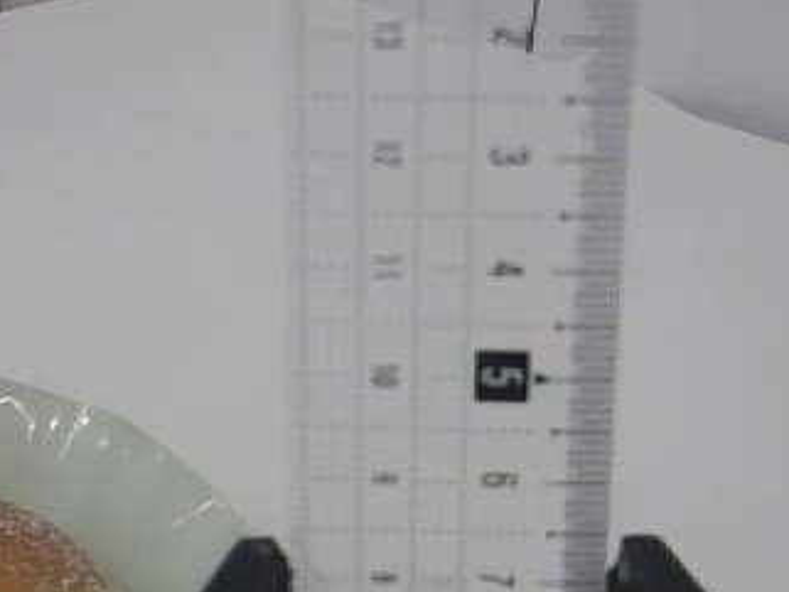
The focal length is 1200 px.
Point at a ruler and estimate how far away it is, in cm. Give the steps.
Location: (473, 271)
Opposite edges: (296, 360), (613, 371)
Span in pixels = √((613 - 296)² + (371 - 360)²) = 317 px
Actual span ≈ 2.8 cm
Depth = focal length · actual span / span in pixels = 1200 · 2.8 / 317 = 10.6 cm
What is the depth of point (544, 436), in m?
0.11
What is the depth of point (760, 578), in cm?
43.6
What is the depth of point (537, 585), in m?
0.11
